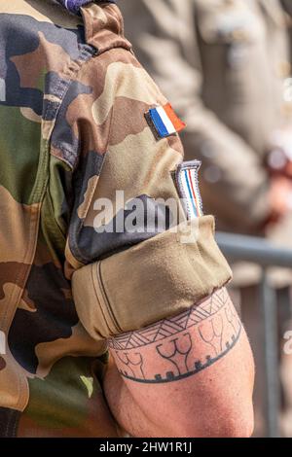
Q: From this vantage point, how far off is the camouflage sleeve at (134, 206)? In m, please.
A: I'd estimate 1.325 m.
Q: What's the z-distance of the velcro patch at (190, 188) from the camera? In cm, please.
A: Estimated at 136.0 cm.
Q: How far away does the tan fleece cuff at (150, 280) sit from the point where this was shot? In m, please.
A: I'd estimate 1.319 m.
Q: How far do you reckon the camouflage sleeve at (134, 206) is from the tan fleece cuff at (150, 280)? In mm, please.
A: Straight line: 69 mm.
